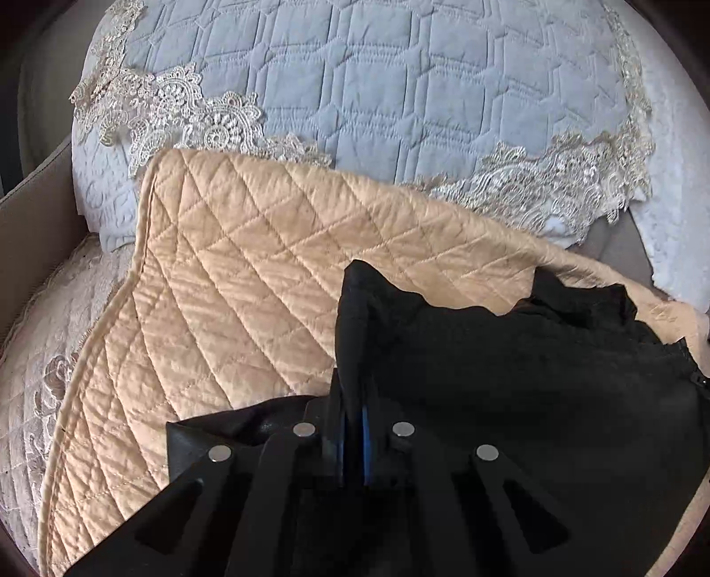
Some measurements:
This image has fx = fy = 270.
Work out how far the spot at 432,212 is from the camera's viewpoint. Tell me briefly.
I'd say 7.1 inches.
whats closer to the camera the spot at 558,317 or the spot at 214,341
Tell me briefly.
The spot at 214,341, it seems.
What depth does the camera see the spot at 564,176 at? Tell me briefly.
It's 6.5 inches away.
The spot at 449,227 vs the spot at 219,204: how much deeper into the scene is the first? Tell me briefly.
The gap is 1.2 inches.
